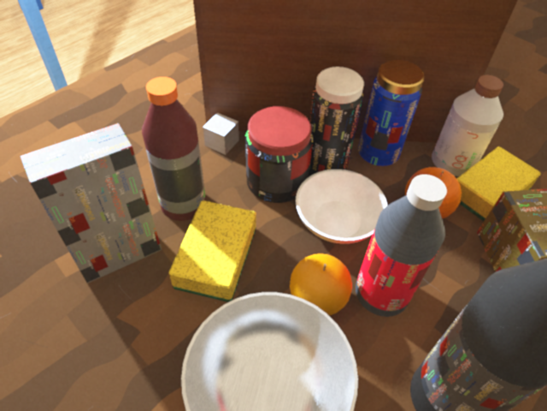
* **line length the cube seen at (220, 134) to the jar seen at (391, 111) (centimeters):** 23.2
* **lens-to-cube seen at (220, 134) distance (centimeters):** 64.3
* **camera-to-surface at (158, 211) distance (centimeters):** 60.0
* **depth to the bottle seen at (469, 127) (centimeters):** 59.1
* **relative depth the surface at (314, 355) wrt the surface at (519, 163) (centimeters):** -15.8
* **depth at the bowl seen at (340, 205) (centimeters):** 61.0
